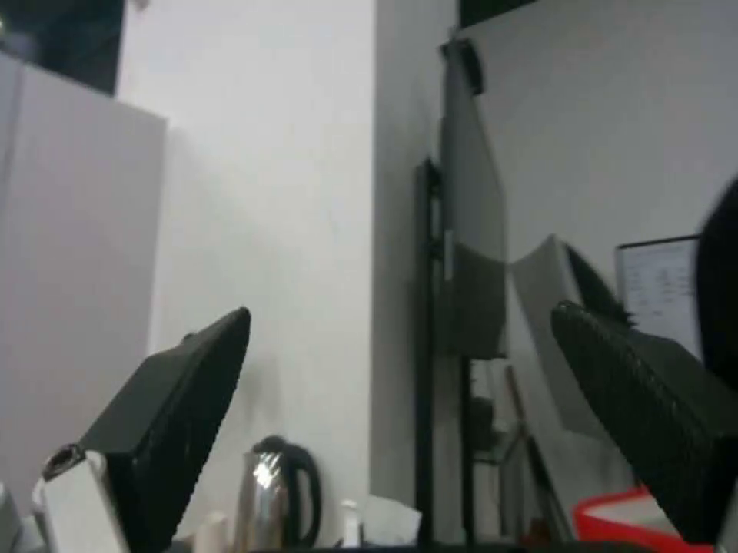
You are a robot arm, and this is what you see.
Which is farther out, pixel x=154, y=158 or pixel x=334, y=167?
pixel x=154, y=158
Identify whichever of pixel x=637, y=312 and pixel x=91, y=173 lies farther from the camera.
pixel x=637, y=312
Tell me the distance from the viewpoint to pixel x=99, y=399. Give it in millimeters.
1174
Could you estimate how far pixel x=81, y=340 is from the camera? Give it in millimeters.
1150
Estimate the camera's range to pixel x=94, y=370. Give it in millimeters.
1169
